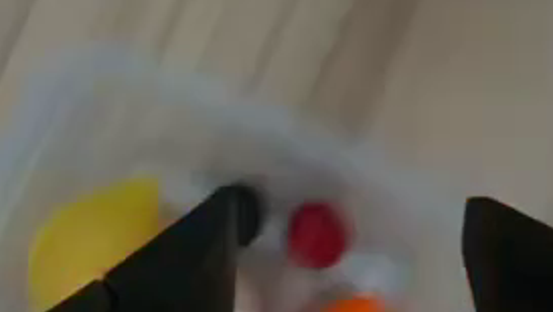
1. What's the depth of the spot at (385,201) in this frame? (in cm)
It's roughly 25 centimetres from the lens.
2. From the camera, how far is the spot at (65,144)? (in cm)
Looks like 24 centimetres.
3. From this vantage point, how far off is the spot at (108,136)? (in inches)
10 inches.
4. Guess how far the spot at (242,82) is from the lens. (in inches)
The camera is 10 inches from the spot at (242,82).
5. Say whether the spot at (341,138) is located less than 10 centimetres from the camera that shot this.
no
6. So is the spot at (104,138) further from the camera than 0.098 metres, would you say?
yes
